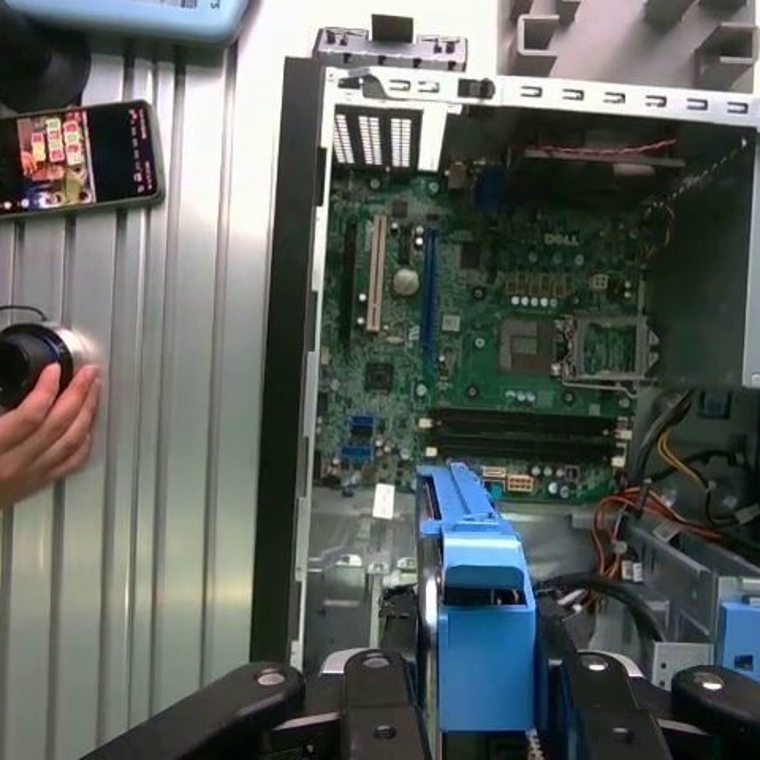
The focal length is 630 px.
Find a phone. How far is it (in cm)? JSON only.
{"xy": [91, 157], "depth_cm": 47.6}
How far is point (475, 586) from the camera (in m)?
0.138
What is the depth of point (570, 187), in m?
0.385
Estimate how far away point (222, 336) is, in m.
0.490
